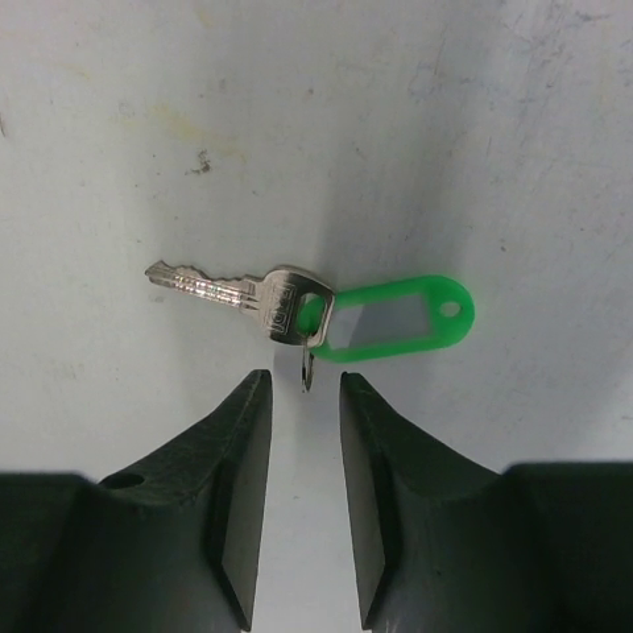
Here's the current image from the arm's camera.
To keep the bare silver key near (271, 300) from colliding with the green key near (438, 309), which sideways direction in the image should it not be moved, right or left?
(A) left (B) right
B
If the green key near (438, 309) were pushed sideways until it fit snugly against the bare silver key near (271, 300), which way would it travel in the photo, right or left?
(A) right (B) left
B
